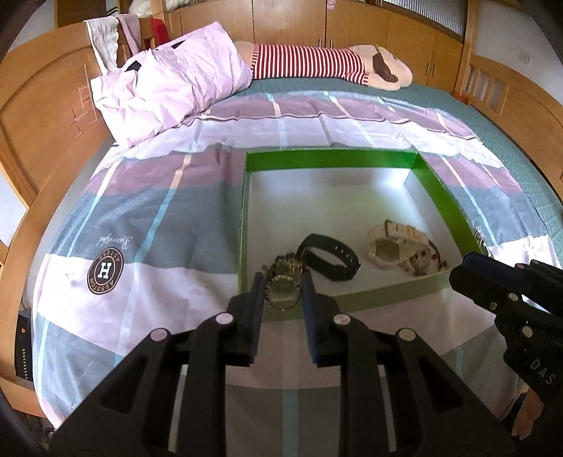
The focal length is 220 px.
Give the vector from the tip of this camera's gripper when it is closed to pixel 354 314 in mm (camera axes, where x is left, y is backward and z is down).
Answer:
(-80, -84, 66)

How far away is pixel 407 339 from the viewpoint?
6.1 centimetres

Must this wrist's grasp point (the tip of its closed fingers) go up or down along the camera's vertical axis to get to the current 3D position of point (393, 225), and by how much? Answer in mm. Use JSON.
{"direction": "up", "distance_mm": 32}

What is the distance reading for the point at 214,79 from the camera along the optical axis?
1.802 feet

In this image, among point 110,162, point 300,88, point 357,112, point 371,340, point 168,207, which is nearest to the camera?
point 371,340

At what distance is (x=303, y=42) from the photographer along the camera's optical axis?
2.804ft

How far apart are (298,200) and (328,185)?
0.188 ft

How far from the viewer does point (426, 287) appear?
0.627 feet

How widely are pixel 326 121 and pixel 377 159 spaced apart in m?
0.247

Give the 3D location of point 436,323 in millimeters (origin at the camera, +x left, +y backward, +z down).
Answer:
(-191, -195, 124)

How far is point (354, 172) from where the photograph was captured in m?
0.319

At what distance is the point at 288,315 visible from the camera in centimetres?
20.8

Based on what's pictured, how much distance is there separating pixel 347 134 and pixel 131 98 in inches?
23.93

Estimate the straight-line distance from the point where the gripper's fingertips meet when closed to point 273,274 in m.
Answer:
0.112

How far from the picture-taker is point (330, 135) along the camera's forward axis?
0.447 m

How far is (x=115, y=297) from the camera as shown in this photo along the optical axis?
0.219 metres

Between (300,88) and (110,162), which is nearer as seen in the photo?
(110,162)

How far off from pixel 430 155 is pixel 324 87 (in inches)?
20.39

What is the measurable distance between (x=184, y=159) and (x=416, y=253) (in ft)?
1.474

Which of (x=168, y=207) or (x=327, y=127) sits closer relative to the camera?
(x=168, y=207)

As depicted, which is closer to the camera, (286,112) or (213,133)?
(213,133)

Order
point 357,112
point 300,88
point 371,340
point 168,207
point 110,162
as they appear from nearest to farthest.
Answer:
point 371,340 < point 168,207 < point 110,162 < point 357,112 < point 300,88

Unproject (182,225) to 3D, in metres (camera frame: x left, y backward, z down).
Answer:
(0.147, -0.296, 0.003)

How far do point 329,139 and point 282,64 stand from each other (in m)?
0.615

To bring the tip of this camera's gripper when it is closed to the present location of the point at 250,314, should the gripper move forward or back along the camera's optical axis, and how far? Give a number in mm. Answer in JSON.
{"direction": "back", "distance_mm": 46}

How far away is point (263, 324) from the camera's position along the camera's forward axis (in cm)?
21.2

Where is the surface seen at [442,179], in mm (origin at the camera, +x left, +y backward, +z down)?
(-344, -362, -95)
